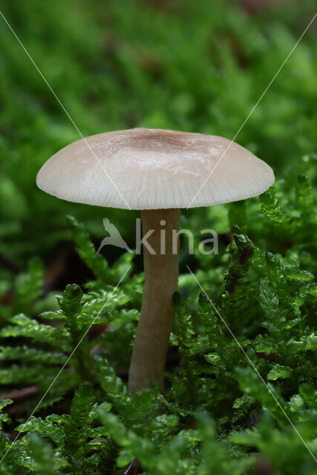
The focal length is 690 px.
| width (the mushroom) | 4cm |
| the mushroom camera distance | 10cm |
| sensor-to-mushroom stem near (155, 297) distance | 12cm |
